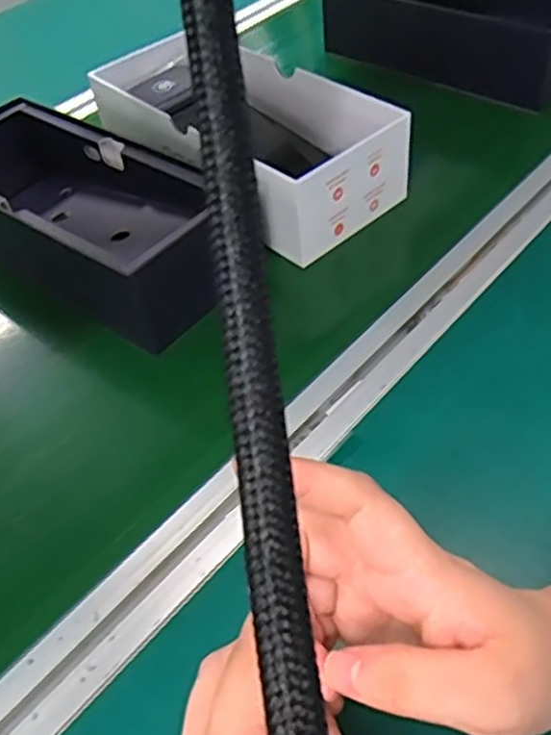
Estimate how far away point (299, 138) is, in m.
0.551
